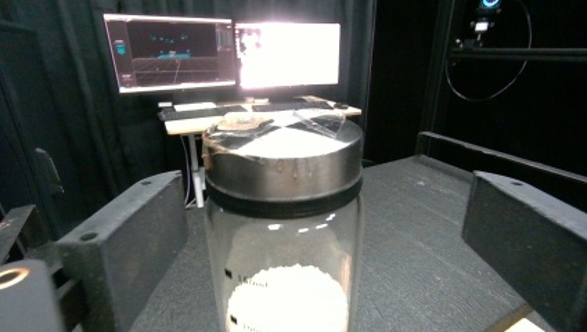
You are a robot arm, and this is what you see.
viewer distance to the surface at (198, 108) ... 1.970 m.
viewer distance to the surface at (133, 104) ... 2.081 m.
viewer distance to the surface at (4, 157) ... 1.179 m.
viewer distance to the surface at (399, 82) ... 1.376 m.
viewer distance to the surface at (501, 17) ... 1.202 m.
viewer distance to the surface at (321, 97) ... 2.500 m.
